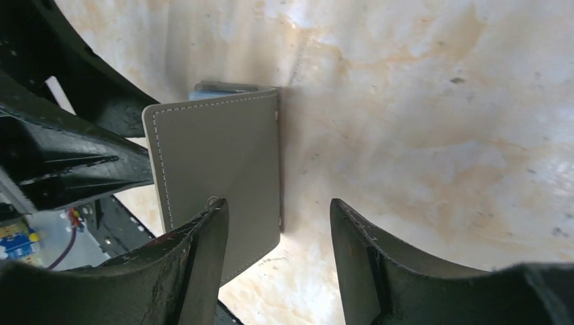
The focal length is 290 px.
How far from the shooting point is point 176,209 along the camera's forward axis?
13.8 cm

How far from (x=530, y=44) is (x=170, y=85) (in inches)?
9.10

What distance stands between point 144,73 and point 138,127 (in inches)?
2.78

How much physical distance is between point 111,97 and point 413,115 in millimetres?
193

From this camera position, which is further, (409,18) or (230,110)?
(230,110)

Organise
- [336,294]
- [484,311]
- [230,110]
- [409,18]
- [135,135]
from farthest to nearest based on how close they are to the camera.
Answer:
[135,135]
[336,294]
[230,110]
[409,18]
[484,311]

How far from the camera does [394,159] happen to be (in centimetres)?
14.8

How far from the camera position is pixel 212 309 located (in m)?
0.114

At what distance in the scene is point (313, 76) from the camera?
162 mm

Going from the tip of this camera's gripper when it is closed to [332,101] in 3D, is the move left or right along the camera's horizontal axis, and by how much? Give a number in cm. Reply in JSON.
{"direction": "right", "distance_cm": 2.8}

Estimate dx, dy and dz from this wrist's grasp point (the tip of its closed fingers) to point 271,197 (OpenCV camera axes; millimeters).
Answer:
(-6, 1, 43)

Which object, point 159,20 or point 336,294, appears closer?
point 336,294

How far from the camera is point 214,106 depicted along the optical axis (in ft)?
0.470

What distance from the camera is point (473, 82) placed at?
120 mm

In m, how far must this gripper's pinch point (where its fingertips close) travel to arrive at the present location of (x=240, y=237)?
0.043

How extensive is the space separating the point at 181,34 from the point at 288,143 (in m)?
0.120

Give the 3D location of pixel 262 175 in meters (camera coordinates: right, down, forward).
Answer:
(-0.015, 0.007, 0.181)

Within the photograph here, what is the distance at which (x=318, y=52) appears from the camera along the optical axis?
0.513 feet

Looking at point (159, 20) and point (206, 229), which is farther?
point (159, 20)

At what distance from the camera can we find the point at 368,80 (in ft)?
0.476

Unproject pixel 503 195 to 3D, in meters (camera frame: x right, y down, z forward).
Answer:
(0.093, 0.013, 0.125)

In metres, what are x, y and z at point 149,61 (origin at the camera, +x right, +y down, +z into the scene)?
(-0.117, -0.088, 0.249)

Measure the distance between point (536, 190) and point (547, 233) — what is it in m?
0.019

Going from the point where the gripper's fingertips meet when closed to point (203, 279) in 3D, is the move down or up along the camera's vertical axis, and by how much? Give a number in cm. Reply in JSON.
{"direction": "down", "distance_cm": 1.9}

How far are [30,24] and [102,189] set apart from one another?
102mm

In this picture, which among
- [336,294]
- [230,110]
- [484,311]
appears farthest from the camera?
[336,294]

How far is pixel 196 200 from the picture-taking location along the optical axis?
0.480 ft
